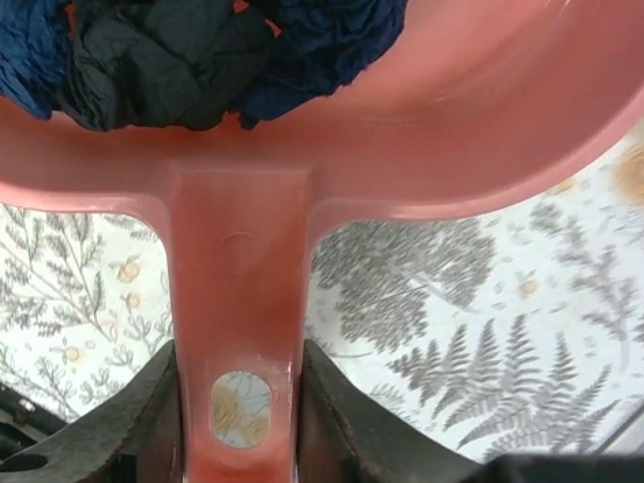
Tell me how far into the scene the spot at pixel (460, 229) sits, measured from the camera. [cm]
Roughly 37.1 cm

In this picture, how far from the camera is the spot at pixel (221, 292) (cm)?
Roughly 11.2 cm

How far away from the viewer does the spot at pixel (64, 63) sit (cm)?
Roughly 9.8 cm

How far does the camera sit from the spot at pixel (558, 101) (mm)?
Roughly 112 mm

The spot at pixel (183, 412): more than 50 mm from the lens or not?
Yes

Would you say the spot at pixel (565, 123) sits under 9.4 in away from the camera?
Yes

